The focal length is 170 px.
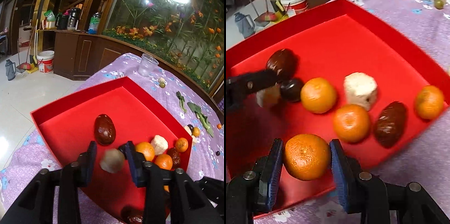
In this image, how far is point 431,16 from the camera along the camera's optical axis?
10.15 inches

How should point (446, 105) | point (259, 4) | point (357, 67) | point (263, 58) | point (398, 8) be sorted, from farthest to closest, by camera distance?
point (259, 4)
point (398, 8)
point (263, 58)
point (357, 67)
point (446, 105)

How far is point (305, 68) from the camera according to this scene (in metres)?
0.211

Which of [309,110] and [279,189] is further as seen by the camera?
[309,110]

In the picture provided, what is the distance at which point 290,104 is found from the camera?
7.31 inches

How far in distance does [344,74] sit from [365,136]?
0.283ft

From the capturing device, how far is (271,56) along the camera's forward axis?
0.190 meters

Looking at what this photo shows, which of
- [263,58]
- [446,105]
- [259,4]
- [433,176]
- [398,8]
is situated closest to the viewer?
[433,176]

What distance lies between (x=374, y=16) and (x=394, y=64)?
72mm

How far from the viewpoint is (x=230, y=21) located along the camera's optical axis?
225.7 centimetres

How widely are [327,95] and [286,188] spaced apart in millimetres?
96

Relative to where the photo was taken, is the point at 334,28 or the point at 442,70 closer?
the point at 442,70

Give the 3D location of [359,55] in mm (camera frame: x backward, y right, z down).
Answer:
(-213, 30, -73)

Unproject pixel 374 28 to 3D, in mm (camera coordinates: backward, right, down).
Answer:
(-222, 57, -119)

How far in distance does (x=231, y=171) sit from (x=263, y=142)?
2.00 inches

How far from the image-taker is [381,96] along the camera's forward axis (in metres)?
0.181

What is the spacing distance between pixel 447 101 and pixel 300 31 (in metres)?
0.238

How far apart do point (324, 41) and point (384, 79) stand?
0.106m

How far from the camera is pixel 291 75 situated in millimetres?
202

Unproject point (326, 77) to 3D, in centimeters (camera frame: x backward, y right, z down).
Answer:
(-20.0, -1.3, -4.1)

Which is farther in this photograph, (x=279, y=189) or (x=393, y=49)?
(x=393, y=49)

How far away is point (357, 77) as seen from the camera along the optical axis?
0.552ft

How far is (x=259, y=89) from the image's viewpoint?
0.136 metres
